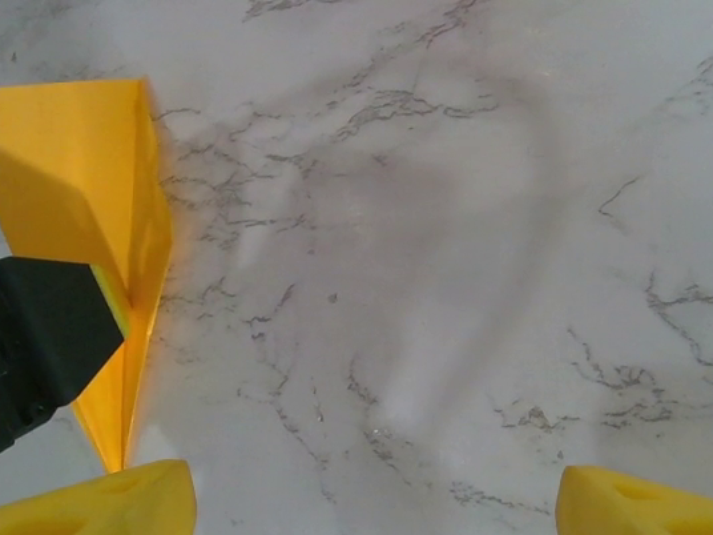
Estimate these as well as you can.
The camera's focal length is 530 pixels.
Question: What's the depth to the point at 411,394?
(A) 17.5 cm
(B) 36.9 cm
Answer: (A) 17.5 cm

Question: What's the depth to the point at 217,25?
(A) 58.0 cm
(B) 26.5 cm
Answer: (B) 26.5 cm

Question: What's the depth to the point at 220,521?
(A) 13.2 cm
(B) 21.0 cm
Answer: (B) 21.0 cm

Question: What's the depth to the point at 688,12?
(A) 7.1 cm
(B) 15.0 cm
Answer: (B) 15.0 cm

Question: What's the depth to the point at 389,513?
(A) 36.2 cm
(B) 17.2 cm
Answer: (B) 17.2 cm

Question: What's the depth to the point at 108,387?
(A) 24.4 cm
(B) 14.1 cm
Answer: (A) 24.4 cm

